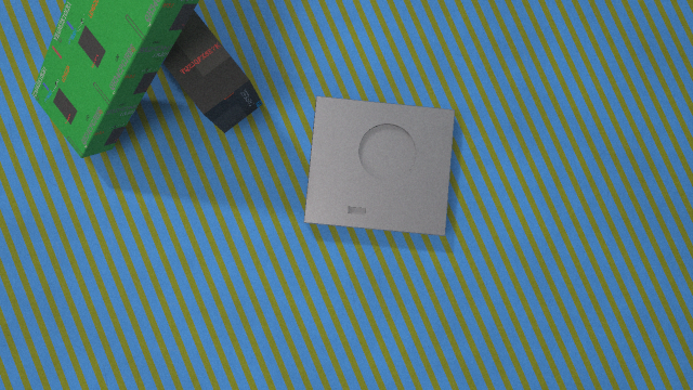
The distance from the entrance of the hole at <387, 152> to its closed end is 0.003 m.
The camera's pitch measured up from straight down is 4°.
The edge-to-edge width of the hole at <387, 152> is 0.037 m.
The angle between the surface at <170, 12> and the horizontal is 90°.
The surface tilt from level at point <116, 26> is 39°.
